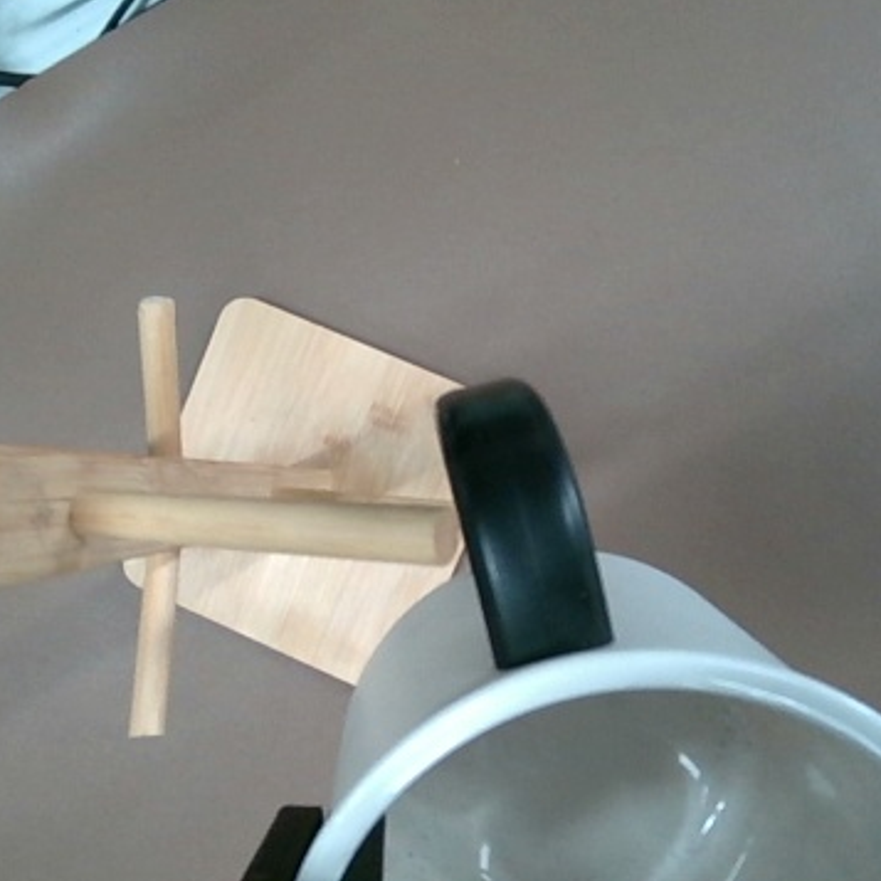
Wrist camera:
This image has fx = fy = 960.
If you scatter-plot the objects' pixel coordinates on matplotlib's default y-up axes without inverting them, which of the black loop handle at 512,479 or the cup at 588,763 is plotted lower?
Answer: The black loop handle.
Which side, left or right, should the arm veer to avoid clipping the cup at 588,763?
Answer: Left.
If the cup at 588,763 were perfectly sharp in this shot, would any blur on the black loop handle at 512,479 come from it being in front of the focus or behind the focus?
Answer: In front of the focus.
